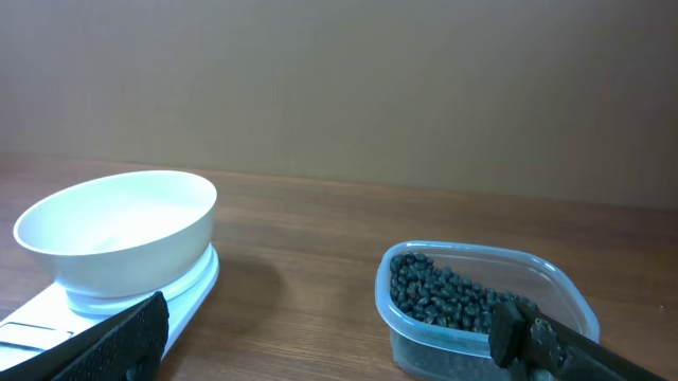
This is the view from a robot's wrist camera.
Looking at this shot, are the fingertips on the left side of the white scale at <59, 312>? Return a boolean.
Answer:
false
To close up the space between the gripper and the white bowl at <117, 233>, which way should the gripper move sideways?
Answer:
left
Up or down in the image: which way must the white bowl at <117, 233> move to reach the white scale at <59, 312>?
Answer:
down
